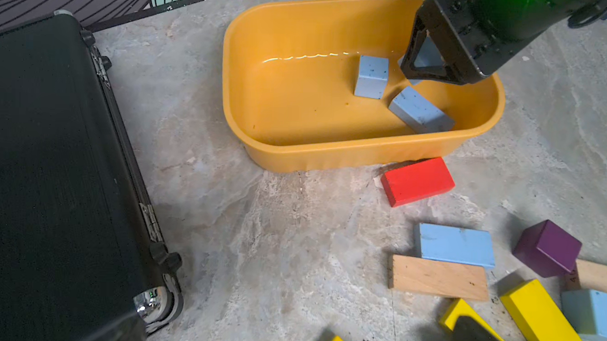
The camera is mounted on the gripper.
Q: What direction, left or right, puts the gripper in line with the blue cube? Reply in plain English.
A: The blue cube? right.
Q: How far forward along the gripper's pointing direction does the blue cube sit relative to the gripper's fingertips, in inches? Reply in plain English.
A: 9.9 in in the pointing direction.
